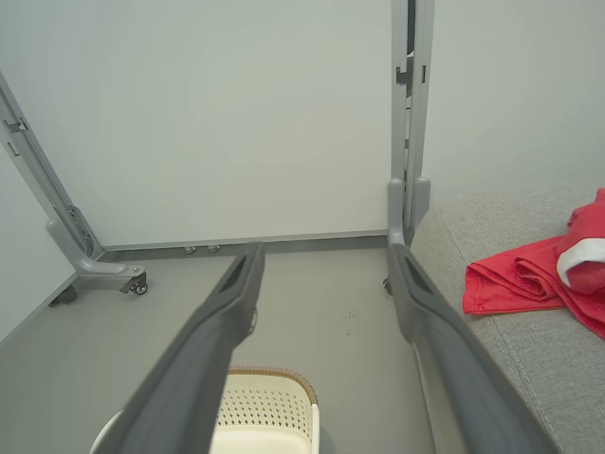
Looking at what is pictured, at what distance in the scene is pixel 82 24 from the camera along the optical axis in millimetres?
682

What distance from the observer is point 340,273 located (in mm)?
869

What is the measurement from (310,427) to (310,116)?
2.070 ft

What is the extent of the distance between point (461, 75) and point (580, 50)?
0.240m

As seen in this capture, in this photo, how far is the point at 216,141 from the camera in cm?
80.1

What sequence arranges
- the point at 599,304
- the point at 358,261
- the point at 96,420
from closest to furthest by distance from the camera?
the point at 599,304 < the point at 96,420 < the point at 358,261

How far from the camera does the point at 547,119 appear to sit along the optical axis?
67.5 centimetres

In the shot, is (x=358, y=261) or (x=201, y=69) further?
(x=358, y=261)

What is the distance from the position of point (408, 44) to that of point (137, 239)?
942 millimetres

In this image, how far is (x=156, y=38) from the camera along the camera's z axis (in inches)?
26.95

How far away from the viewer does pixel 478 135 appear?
2.348 ft

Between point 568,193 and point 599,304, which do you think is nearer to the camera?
point 599,304

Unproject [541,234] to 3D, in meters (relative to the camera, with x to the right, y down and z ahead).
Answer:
(0.284, 0.009, 0.353)

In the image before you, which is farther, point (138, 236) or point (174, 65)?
point (138, 236)

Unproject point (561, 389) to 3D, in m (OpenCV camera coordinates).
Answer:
(0.201, 0.127, 0.226)

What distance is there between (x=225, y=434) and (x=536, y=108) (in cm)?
92.0

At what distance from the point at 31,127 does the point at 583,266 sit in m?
1.170

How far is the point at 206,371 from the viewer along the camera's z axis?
0.069 m

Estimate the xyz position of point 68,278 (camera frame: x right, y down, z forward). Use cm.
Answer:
(-67.4, 14.8, 90.0)

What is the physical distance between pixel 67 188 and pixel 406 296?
1.119m

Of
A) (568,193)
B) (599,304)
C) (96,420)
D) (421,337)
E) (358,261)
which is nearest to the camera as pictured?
(421,337)

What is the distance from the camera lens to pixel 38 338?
84.4cm

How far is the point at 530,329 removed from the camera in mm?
272
